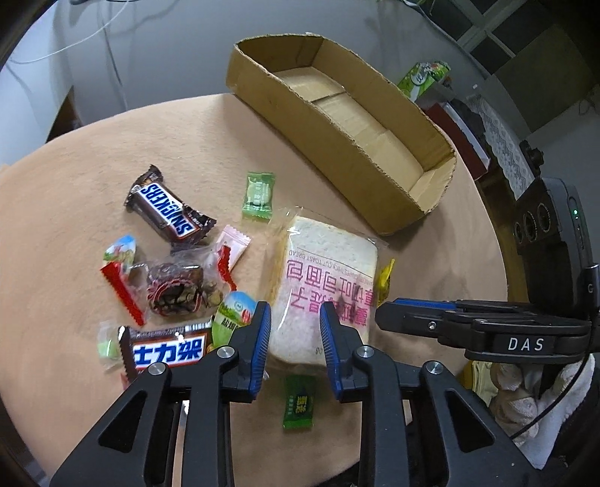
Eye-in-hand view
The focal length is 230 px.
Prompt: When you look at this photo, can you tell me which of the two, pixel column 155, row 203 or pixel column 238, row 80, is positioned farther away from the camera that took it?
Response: Pixel column 238, row 80 is further away.

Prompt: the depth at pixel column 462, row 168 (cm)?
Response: Approximately 34.3 cm.

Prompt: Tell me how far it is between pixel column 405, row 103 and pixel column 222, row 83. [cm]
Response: My estimate is 55.1 cm.

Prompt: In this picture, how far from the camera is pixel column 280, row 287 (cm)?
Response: Its depth is about 13.2 cm.

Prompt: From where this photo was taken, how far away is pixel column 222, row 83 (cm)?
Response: It's 52.8 cm away.

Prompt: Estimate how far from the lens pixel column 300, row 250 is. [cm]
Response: 15.1 cm.

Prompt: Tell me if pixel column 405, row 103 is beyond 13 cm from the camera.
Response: Yes

